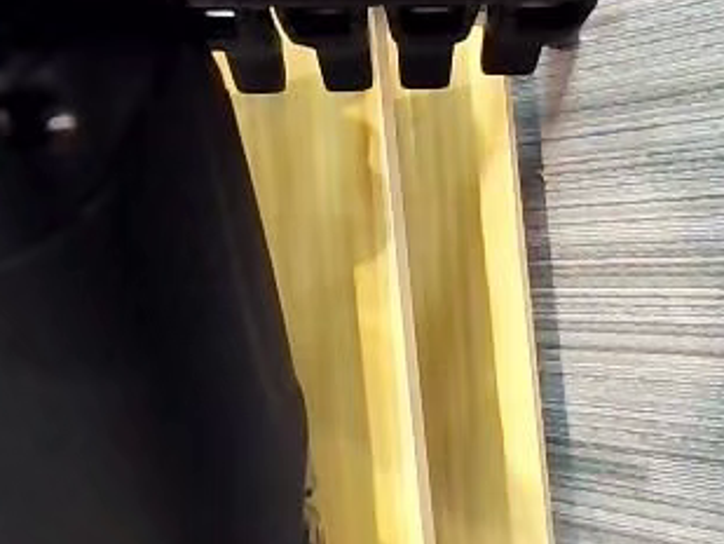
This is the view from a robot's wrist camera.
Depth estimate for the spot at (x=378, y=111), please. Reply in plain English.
From where the picture was taken, the spot at (x=378, y=111) is about 15 in away.
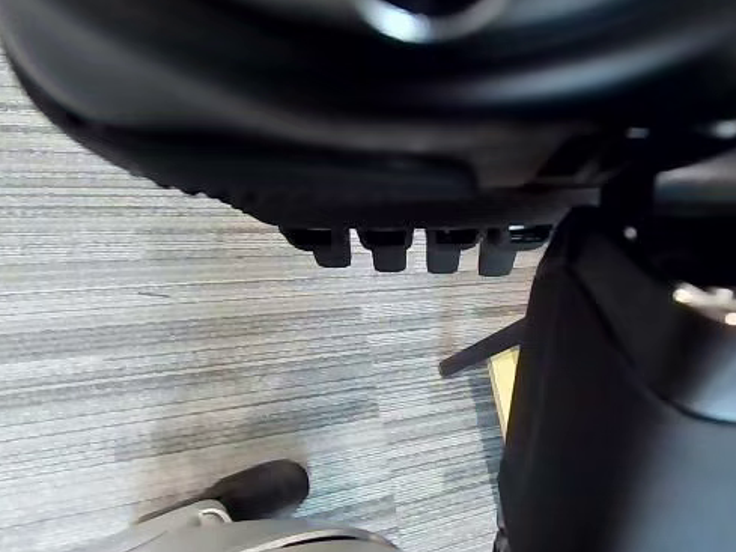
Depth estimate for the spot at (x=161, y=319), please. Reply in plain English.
From where the picture was taken, the spot at (x=161, y=319) is about 21 in away.
